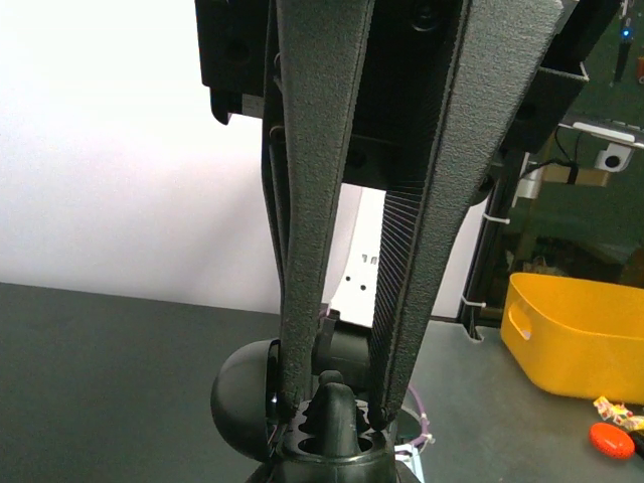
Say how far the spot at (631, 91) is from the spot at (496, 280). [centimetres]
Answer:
212.1 centimetres.
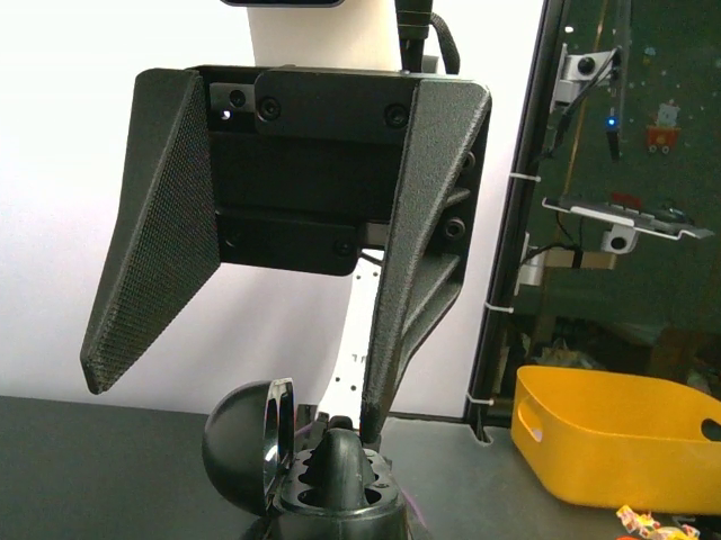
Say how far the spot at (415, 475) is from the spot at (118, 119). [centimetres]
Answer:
63.1 centimetres.
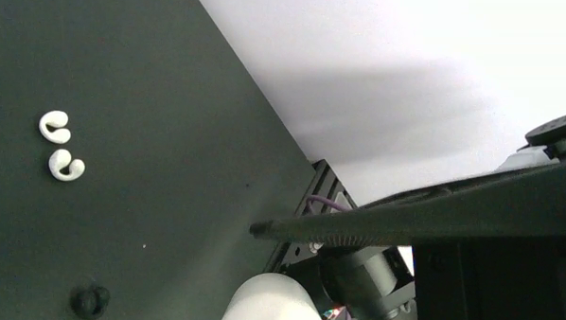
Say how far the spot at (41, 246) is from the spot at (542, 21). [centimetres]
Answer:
63.8 centimetres.
